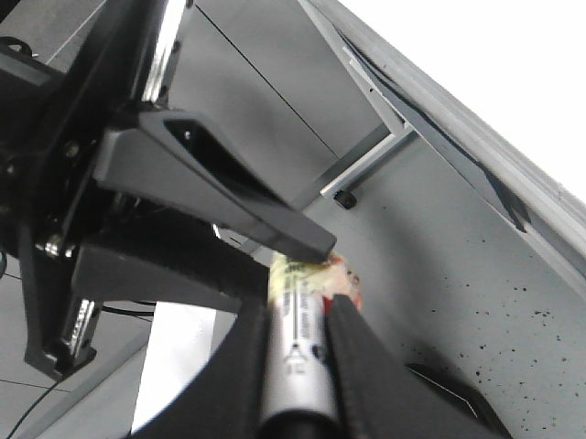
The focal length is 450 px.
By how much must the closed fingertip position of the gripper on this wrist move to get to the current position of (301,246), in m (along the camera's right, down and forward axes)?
(0.001, -0.021, 0.018)

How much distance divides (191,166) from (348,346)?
73mm

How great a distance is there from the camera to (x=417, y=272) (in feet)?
3.808

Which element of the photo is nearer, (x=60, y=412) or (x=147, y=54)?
(x=147, y=54)

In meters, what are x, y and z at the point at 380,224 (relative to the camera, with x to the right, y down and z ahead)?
(0.240, 0.042, 1.284)

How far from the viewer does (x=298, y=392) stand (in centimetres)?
8.2

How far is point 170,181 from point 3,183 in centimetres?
5.3

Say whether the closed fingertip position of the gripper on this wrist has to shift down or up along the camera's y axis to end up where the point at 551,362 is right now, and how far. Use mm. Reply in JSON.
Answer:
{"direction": "down", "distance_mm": 276}

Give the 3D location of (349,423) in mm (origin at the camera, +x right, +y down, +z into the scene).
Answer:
(8, 34, 72)

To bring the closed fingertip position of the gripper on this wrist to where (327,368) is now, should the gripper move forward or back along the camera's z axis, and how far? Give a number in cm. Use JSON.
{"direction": "back", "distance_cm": 2.7}

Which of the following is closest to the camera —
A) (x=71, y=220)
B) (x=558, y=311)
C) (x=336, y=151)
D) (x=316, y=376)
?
(x=316, y=376)

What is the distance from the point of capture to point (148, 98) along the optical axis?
0.149 metres

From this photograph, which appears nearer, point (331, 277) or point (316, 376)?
point (316, 376)

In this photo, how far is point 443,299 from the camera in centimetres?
109.1

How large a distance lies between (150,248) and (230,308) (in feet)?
0.116

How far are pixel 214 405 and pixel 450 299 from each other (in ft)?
3.598

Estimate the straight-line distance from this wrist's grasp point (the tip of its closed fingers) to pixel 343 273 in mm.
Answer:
23

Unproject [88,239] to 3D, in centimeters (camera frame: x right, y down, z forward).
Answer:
(-7.1, 1.0, 15.4)

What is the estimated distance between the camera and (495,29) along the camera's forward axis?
24.2 centimetres

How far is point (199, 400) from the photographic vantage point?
71 mm

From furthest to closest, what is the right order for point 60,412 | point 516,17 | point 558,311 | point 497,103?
point 60,412, point 558,311, point 497,103, point 516,17

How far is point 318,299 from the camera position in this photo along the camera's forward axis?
0.374 ft

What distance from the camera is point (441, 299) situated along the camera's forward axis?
1.094 meters

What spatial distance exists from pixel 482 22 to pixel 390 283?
996 mm

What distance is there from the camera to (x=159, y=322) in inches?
20.95

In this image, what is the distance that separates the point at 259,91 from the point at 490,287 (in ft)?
2.313
